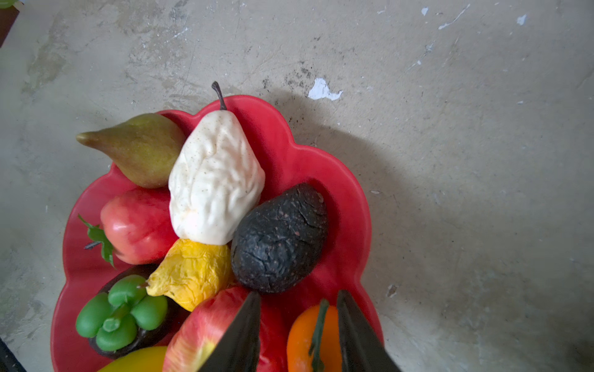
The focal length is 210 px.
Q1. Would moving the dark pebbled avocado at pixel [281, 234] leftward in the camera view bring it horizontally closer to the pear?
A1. yes

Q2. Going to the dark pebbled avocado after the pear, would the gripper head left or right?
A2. right

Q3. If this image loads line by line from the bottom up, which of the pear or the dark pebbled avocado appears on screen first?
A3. the dark pebbled avocado

